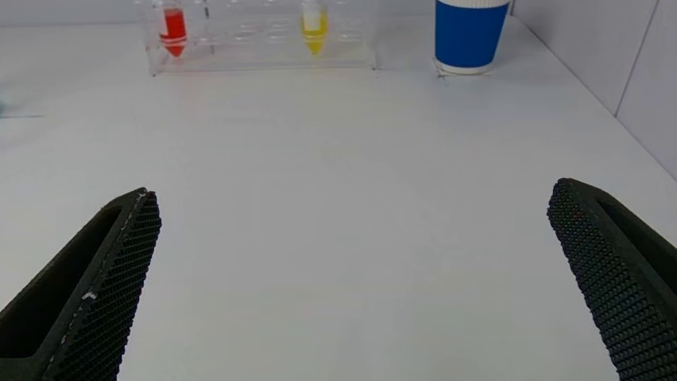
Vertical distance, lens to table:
21.0 centimeters
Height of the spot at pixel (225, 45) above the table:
2.0 centimeters
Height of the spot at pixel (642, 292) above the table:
14.4 centimeters
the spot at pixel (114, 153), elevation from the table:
0.0 centimeters
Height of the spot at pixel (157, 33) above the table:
3.6 centimeters
